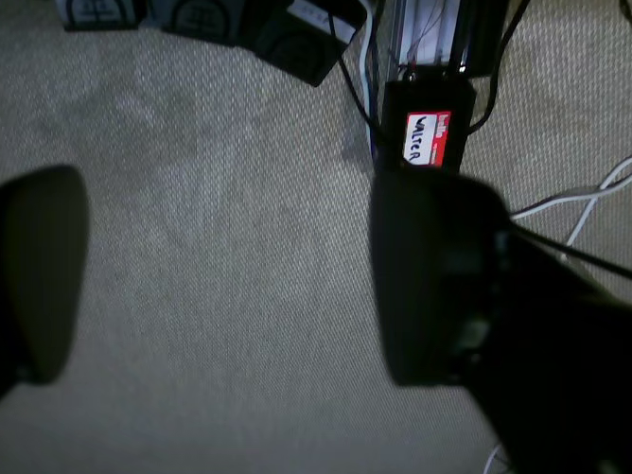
From the viewpoint of this photo, point (401, 473) is 119.6 centimetres away.
From the viewpoint of this photo, point (24, 117) is 64.0 centimetres away.
From the viewpoint of this photo, point (200, 85) is 63.1 centimetres away.
From the viewpoint of this photo, point (493, 88) is 67.6 centimetres away.
From the viewpoint of this photo, point (243, 452) is 113.8 centimetres away.
